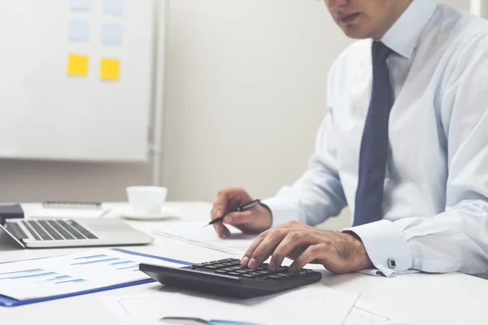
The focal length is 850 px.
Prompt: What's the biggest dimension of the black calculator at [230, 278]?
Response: 19.9 cm

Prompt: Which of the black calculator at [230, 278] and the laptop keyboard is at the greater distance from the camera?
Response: The laptop keyboard

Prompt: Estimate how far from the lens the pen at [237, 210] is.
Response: 139.3 cm

